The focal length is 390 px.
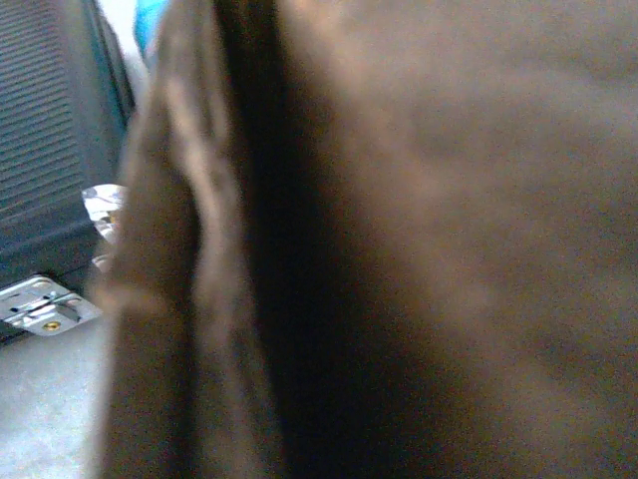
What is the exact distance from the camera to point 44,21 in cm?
18.6

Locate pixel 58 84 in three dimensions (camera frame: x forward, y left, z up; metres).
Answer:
(0.164, 0.108, 0.066)

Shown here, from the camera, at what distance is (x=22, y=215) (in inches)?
5.23

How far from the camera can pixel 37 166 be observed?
14.3cm

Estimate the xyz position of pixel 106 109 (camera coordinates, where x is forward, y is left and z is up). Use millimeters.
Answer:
(163, 87, 55)

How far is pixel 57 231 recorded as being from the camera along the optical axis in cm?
13.2

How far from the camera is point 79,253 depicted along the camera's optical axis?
0.138 metres

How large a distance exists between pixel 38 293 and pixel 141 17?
0.172m

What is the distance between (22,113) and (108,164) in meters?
0.050

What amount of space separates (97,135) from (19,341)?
106mm

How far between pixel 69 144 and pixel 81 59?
0.175 ft

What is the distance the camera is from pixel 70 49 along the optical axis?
0.577 feet

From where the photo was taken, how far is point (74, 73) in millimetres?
168

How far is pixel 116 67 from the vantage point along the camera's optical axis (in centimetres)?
19.9

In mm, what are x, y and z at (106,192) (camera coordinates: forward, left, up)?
(136, 73, 17)

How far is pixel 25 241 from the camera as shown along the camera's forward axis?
13.1 cm
